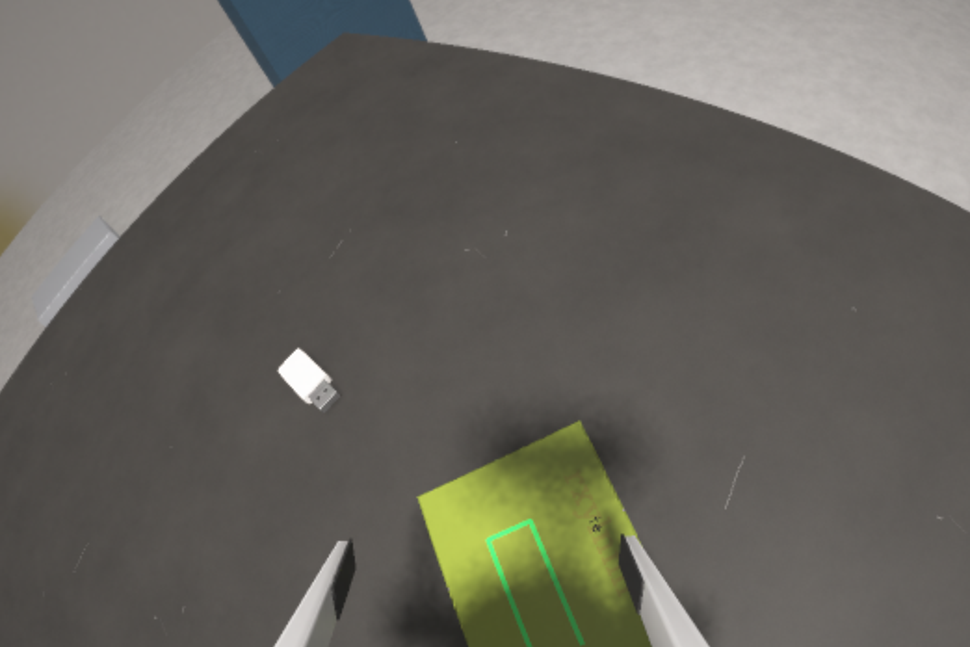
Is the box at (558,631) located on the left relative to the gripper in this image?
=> no
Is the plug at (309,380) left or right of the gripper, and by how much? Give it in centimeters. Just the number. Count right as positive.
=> -8.6
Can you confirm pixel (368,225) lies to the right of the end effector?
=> no
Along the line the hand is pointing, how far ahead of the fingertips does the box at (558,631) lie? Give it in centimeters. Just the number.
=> 2.6
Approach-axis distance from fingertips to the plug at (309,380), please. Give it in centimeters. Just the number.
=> 15.0
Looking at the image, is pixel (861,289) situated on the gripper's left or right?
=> right
